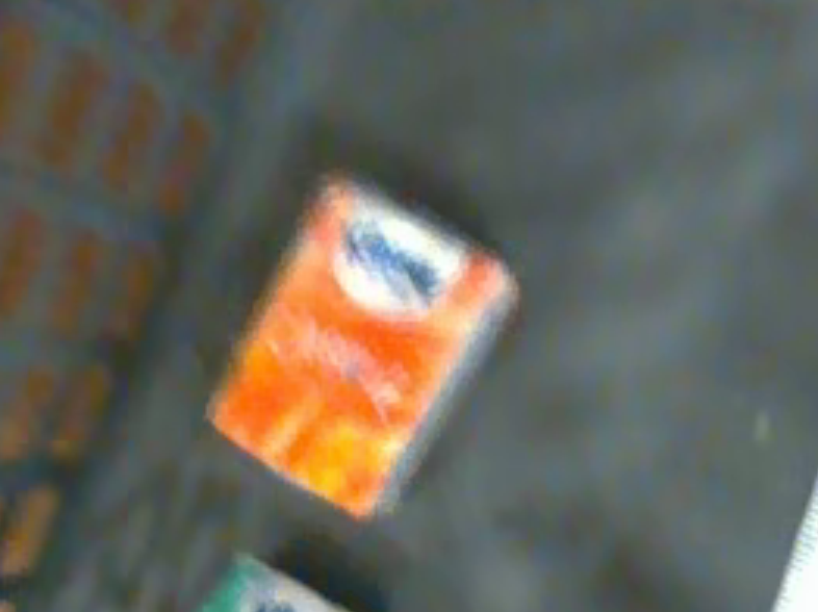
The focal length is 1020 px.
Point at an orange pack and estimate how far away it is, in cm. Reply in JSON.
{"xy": [385, 307], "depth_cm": 26.0}
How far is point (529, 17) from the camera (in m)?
0.274
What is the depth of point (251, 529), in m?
0.290
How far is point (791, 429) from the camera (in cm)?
27.3
